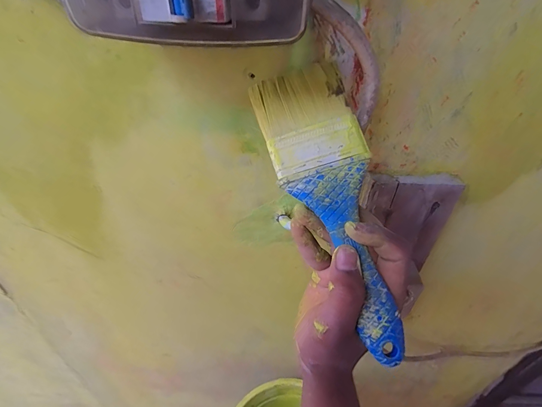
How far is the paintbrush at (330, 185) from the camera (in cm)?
21.1
